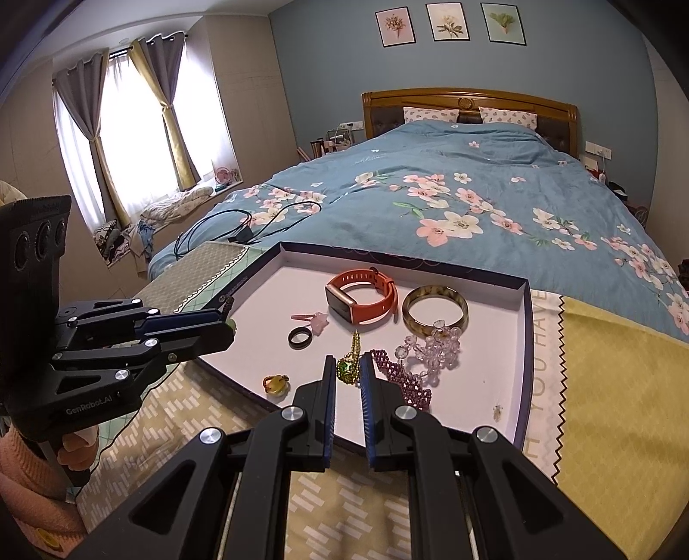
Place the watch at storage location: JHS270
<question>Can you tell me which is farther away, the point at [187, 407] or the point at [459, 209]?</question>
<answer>The point at [459, 209]</answer>
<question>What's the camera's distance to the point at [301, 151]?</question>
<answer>257.5 cm</answer>
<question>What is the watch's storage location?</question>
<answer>JHS270</answer>
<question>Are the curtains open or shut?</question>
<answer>The curtains are tied back, leaving the window between them uncovered.</answer>
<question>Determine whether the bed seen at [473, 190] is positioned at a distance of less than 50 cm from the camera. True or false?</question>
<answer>False</answer>
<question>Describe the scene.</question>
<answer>A black gripper reaches over a shallow tray of jewelry and accessories, including a red-strapped watch, a bangle and beaded pieces. Behind it is a bed with blue floral bedding and a wooden headboard. Three framed plant pictures hang on the blue-grey wall, and a bright window is on the left.</answer>
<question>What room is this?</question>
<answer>It is a bedroom.</answer>
